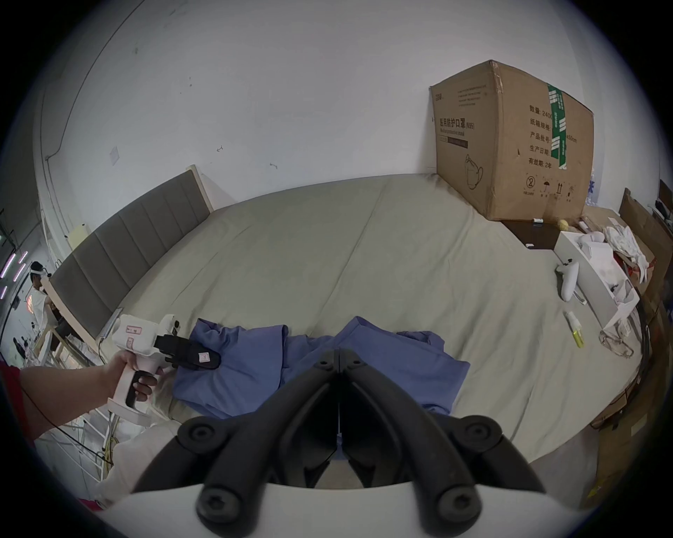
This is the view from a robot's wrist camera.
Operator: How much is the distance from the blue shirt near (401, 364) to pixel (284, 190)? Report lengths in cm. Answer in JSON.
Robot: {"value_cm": 113.5}
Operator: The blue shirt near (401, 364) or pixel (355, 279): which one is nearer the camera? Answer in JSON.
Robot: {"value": "blue shirt near (401, 364)"}
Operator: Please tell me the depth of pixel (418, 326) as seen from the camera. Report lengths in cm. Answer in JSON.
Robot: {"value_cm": 28.9}
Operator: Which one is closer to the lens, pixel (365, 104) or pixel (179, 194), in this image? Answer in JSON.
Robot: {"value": "pixel (365, 104)"}
